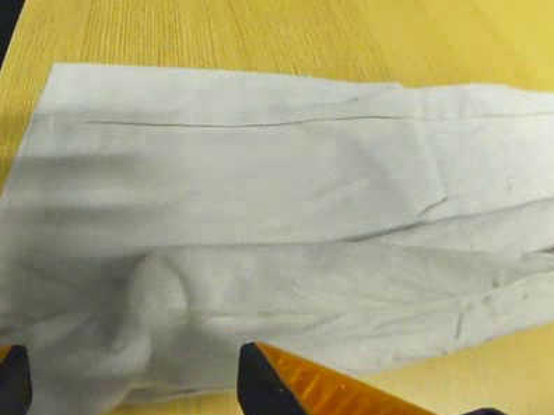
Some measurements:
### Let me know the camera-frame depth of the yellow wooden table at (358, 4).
It's roughly 36.9 cm from the lens.

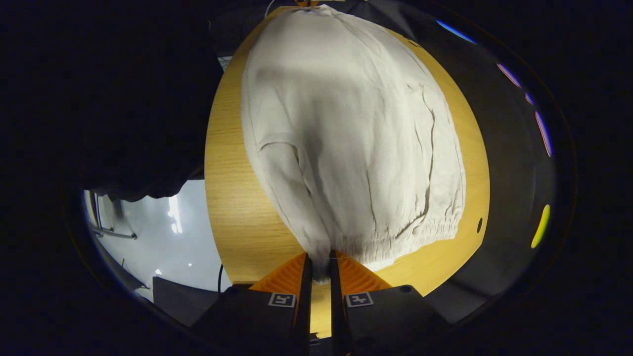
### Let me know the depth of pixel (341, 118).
It's roughly 14.1 cm from the lens.

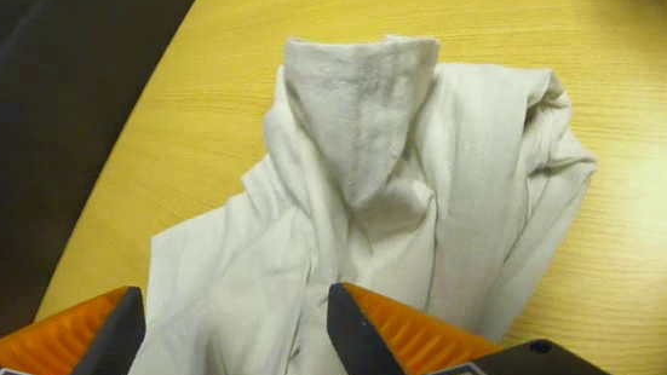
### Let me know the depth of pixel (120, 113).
It's roughly 51.0 cm from the lens.

